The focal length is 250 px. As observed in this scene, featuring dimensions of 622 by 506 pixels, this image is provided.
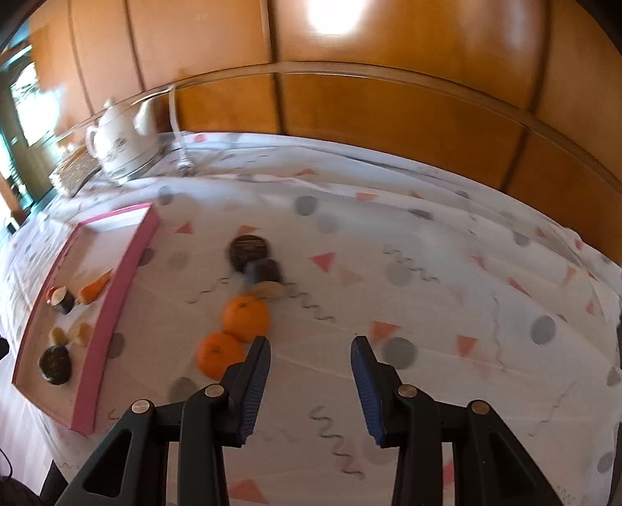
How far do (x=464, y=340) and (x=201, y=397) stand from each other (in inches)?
8.84

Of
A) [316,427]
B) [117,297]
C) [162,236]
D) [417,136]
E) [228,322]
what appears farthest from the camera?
[417,136]

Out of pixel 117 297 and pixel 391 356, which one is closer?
pixel 391 356

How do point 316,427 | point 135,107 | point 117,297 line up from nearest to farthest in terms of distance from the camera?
point 316,427 < point 117,297 < point 135,107

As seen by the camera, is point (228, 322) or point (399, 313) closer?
point (228, 322)

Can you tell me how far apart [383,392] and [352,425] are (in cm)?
11.9

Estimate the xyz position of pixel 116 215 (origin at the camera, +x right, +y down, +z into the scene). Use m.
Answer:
(-0.298, -0.066, 0.303)

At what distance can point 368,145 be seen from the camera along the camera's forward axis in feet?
1.232

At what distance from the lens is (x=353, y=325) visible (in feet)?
0.706

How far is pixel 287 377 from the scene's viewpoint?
18.5 cm

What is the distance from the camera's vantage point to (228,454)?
5.48 inches

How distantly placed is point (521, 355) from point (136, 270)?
1.454 ft

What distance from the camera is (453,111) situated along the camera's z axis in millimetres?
276

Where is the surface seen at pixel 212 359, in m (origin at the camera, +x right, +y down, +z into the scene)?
(-0.073, 0.077, 0.166)

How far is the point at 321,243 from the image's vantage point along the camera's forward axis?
11.07 inches

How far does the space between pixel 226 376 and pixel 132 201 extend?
39.7cm

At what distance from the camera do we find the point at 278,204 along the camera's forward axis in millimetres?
318

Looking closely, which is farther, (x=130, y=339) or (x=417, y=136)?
(x=417, y=136)

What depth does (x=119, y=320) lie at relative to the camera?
8.41 inches

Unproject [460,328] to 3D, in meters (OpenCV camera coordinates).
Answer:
(0.144, 0.070, 0.204)

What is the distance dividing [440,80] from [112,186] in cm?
65.4

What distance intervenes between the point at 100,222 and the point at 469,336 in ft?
1.727

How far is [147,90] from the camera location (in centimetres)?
42.8
